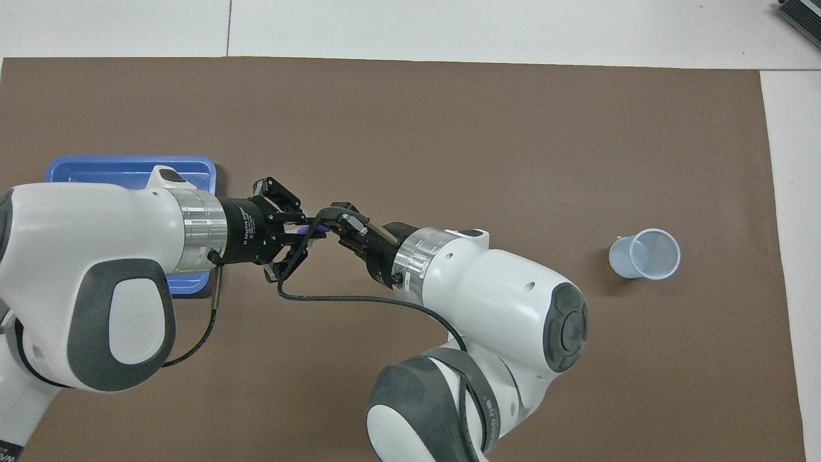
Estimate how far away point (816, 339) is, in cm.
85.7
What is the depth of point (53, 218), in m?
0.333
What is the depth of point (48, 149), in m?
0.896
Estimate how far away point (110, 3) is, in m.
0.949
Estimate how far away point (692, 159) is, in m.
0.908
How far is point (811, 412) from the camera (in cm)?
83.9
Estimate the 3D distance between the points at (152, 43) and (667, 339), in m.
1.215
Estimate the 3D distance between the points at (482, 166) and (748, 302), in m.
0.587
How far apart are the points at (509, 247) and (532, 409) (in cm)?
49.7
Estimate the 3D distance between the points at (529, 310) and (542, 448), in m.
0.612
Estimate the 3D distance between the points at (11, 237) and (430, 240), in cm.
32.8
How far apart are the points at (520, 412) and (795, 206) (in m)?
0.874
